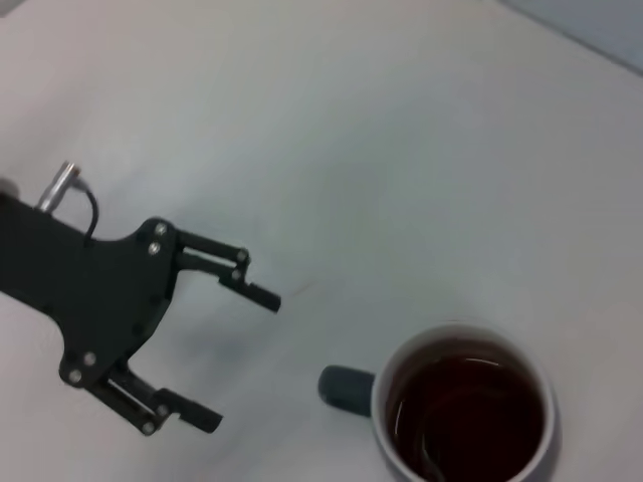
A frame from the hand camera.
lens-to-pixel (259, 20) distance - 544 mm
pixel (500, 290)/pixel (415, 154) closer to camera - Pixel (500, 290)
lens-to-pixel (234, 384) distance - 392 mm
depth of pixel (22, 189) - 519 mm
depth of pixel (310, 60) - 507 mm
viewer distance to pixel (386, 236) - 415 mm
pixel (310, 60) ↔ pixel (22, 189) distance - 266 mm
